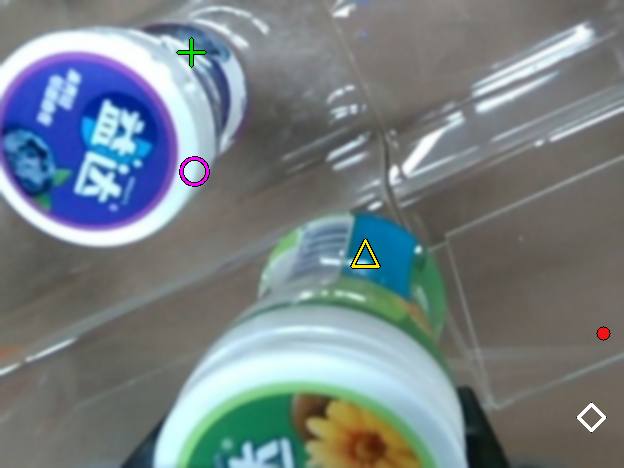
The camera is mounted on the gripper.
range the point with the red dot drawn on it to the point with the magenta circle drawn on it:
27.3 centimeters
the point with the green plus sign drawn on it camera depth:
20.3 centimeters
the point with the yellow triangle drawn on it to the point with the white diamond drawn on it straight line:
27.2 centimeters
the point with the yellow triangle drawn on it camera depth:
16.8 centimeters
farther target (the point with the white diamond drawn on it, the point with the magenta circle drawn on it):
the point with the white diamond drawn on it
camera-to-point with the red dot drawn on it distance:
36.1 centimeters
